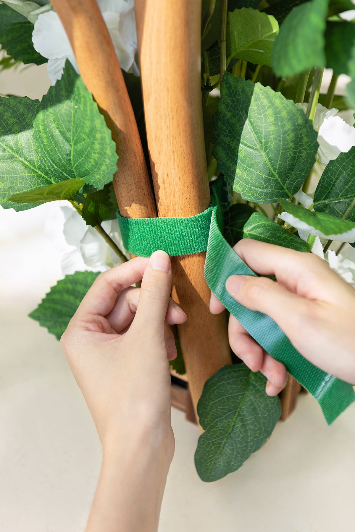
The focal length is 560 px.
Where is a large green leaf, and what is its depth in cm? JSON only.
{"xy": [261, 141], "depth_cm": 38.4}
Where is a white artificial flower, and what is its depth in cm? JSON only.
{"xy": [82, 242], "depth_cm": 50.5}
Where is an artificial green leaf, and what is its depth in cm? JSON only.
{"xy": [74, 133], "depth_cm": 36.8}
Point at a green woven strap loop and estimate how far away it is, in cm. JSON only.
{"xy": [166, 234], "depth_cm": 39.7}
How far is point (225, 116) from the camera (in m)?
0.39
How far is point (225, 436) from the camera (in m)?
0.47
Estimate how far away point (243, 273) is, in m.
0.42
